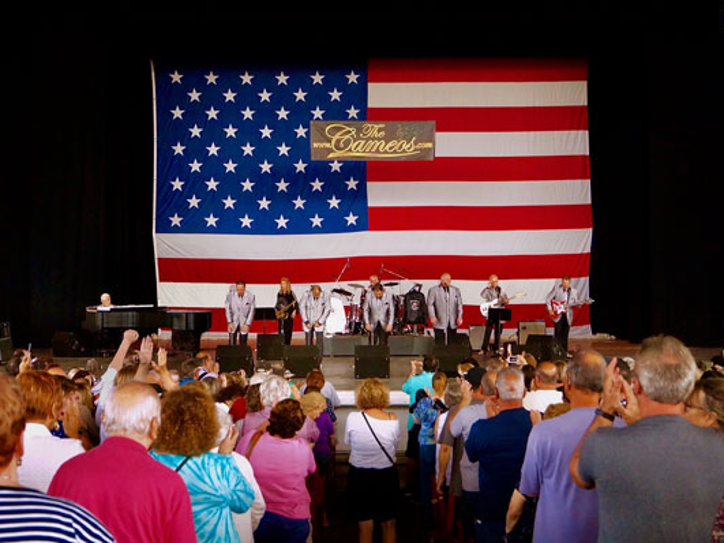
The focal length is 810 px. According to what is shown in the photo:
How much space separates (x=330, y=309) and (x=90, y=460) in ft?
35.1

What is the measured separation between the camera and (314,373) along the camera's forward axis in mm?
6018

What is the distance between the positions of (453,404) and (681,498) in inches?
107

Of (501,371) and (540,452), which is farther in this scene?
(501,371)

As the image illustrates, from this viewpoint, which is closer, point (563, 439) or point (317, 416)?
point (563, 439)

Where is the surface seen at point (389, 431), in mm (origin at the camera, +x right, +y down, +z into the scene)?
(165, 971, 4904)

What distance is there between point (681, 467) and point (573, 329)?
46.2 ft

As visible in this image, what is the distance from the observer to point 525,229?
631 inches

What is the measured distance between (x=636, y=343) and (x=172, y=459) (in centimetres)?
1365

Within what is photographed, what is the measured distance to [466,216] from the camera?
16062 millimetres

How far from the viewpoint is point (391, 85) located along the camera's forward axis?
16289 millimetres

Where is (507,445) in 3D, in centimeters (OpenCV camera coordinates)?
(68, 81, 376)

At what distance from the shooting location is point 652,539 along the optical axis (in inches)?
97.0

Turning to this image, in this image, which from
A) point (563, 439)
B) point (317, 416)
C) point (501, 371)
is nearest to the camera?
point (563, 439)

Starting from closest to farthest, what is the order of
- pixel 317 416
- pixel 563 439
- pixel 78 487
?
1. pixel 78 487
2. pixel 563 439
3. pixel 317 416

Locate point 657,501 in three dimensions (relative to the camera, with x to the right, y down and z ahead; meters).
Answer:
(0.91, 0.71, 2.48)

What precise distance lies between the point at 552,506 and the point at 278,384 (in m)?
1.97

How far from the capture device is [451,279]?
16.0 meters

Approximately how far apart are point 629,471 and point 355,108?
14385 mm

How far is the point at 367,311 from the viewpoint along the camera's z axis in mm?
13157

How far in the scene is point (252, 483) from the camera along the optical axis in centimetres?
329

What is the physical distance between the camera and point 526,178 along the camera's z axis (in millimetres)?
16043

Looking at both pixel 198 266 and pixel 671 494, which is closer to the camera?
pixel 671 494
